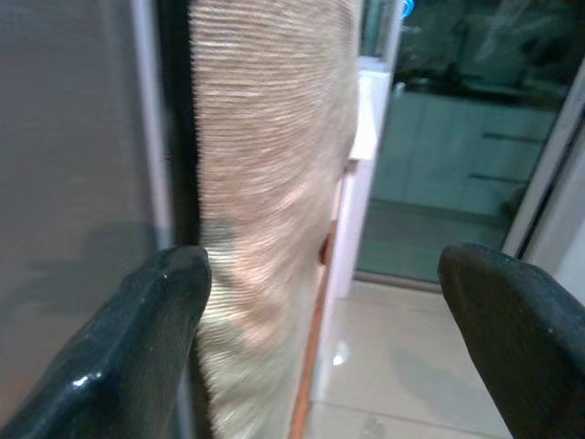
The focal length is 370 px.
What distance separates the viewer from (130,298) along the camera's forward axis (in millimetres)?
67

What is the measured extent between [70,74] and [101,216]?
1.74 inches

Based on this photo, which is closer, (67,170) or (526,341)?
(526,341)

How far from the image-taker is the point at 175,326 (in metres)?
0.075

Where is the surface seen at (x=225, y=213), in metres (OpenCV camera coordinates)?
(-0.022, -0.002, 0.119)

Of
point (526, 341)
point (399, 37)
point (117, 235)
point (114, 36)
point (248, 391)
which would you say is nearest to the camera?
point (526, 341)

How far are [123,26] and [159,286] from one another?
0.068 m

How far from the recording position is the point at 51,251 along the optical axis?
127 mm

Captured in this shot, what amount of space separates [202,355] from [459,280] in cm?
9.4

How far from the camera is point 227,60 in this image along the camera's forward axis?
0.098 m

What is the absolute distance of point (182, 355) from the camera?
8.2cm

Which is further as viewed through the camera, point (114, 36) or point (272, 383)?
point (272, 383)

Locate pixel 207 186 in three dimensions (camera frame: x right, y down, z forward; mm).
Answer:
(-26, -10, 111)

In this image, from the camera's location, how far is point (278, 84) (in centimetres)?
11.3

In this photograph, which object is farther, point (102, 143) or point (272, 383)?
point (272, 383)

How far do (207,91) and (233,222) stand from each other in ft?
0.140

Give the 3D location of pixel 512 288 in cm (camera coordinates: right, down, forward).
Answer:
(4.3, 1.3, 7.2)

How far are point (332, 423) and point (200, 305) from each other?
96.7 centimetres

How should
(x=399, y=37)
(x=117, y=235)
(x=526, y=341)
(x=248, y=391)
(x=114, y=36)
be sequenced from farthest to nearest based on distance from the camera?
(x=399, y=37) → (x=248, y=391) → (x=117, y=235) → (x=114, y=36) → (x=526, y=341)

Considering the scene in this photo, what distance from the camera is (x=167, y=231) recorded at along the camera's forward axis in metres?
0.119

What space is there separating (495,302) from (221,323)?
0.304 feet

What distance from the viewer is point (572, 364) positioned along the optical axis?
5.8cm

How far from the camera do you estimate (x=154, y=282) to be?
0.236ft
